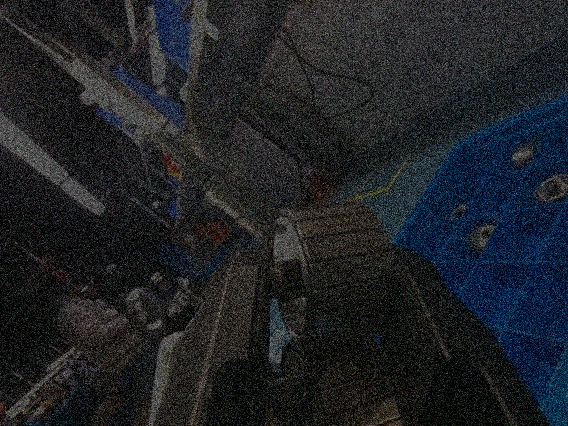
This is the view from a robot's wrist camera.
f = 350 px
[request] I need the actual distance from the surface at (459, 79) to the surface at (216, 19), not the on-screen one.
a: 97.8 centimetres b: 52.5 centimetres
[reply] b: 52.5 centimetres
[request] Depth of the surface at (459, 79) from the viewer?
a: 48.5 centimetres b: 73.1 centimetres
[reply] b: 73.1 centimetres
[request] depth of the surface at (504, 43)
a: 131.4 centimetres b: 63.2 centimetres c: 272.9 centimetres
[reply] b: 63.2 centimetres
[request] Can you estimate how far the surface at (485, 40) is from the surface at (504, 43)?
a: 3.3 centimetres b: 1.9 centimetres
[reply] a: 3.3 centimetres
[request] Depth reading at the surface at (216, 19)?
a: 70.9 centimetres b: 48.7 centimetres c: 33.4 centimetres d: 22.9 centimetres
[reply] b: 48.7 centimetres
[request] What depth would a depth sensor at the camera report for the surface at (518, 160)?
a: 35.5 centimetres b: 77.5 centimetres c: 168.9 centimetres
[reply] a: 35.5 centimetres
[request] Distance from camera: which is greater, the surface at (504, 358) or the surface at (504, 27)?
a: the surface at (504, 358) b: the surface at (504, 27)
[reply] b: the surface at (504, 27)
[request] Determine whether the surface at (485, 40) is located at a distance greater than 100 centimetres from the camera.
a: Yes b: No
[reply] b: No
